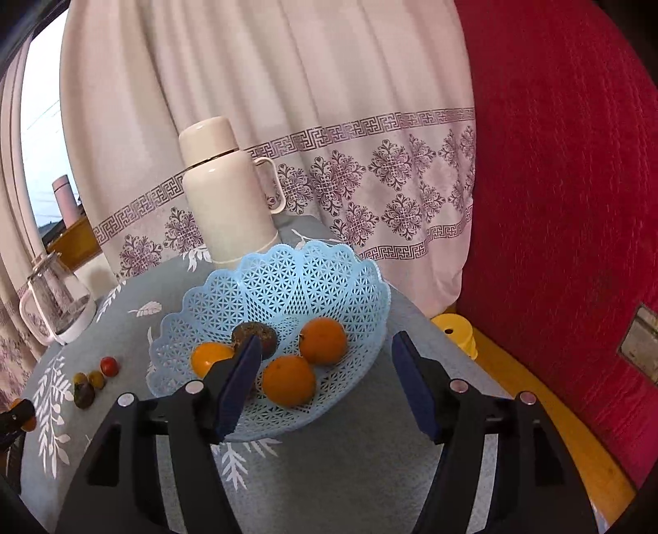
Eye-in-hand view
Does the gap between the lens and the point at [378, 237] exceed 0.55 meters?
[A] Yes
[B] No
A
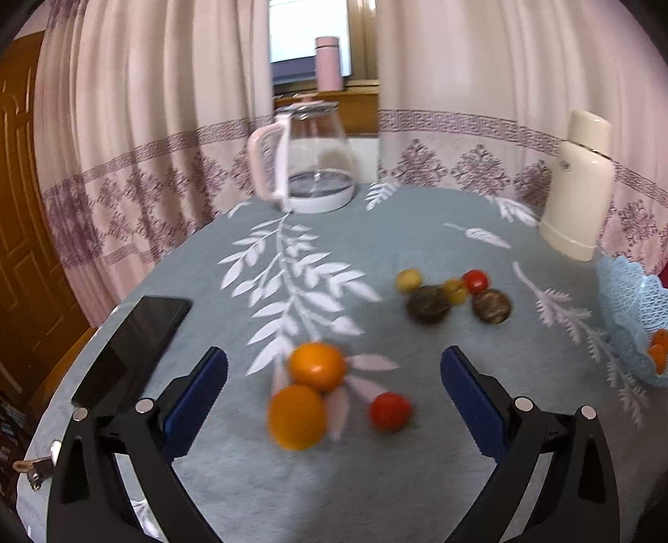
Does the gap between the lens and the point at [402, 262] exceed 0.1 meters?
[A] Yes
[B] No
A
